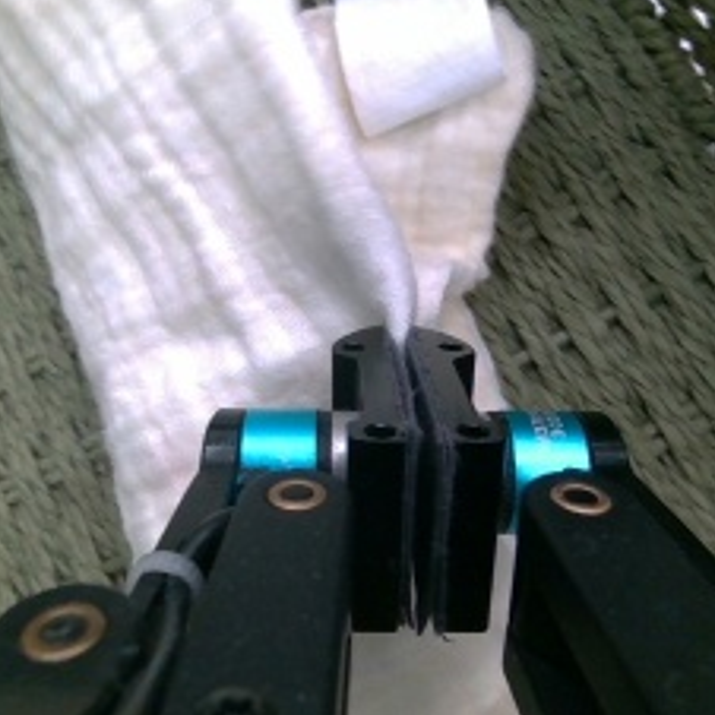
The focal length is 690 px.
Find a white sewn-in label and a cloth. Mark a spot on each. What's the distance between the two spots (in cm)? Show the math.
White sewn-in label: at (416, 49), depth: about 13.4 cm
Cloth: at (197, 213), depth: about 12.2 cm
Offset in the image plane: about 5.3 cm
Depth offset = 13.4 - 12.2 = 1.2 cm
Distance = sqrt(offset in the image plane^2 + depth offset^2) = sqrt(5.3^2 + 1.2^2) = 5.4 cm
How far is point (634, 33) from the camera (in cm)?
14.6
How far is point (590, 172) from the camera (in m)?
0.142
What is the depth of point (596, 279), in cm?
13.8
